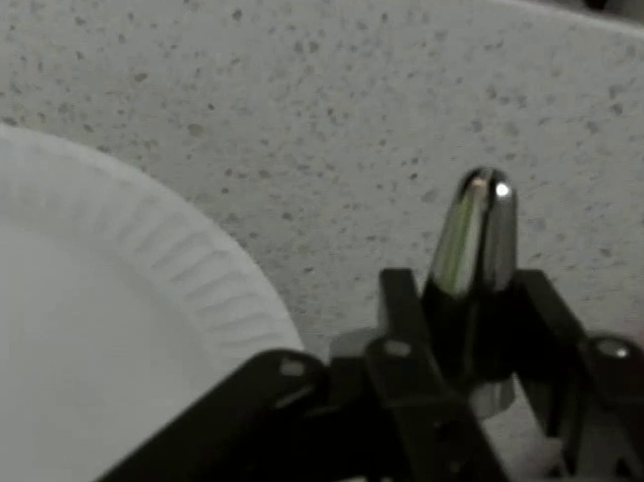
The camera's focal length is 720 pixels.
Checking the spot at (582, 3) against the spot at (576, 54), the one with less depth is the spot at (576, 54).
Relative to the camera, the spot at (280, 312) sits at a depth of 0.25 m.
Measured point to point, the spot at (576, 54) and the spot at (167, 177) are 0.13 m apart.
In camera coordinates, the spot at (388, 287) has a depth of 0.16 m.
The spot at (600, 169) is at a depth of 0.23 m.
